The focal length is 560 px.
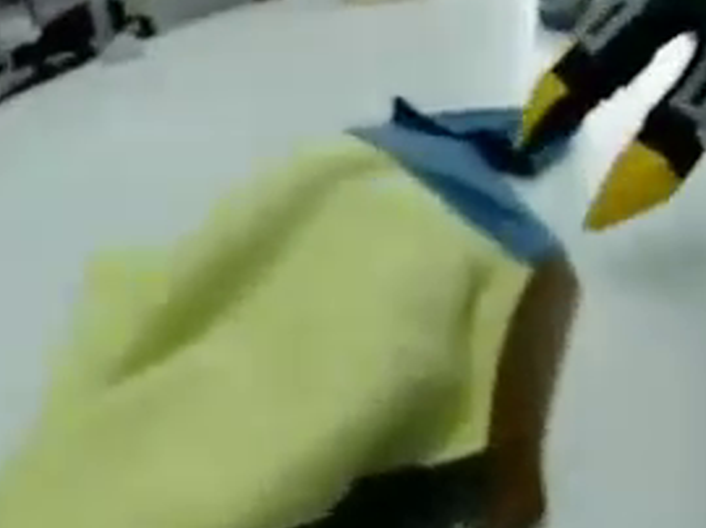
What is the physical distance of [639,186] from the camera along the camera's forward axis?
0.221m

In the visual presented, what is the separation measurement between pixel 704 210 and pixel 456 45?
1.613 feet

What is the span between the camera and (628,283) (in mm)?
241

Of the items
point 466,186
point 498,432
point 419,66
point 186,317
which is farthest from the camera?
point 419,66

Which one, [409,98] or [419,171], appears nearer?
[419,171]

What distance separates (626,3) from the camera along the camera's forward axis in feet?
0.782

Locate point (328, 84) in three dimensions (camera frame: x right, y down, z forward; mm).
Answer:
(-25, -189, 564)

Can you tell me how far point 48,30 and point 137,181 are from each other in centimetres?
246.8

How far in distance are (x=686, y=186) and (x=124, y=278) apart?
0.354 meters

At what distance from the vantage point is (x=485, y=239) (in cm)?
23.7

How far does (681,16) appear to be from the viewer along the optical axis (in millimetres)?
223

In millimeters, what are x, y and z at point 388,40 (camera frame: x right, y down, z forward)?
(51, -332, 777)

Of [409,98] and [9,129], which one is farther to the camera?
[9,129]

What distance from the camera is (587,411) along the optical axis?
0.179 meters

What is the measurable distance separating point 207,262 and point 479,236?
11.4cm

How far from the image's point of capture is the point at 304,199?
0.799ft

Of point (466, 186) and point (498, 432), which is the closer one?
point (498, 432)

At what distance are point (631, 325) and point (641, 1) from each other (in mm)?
163

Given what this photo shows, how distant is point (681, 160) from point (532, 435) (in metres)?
0.140

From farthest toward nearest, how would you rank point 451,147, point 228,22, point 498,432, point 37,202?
point 228,22 → point 37,202 → point 451,147 → point 498,432

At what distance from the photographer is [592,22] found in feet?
0.838

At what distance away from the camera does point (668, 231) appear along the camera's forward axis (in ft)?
0.927

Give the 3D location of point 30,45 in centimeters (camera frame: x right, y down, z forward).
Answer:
(-139.5, -105.5, 206.1)
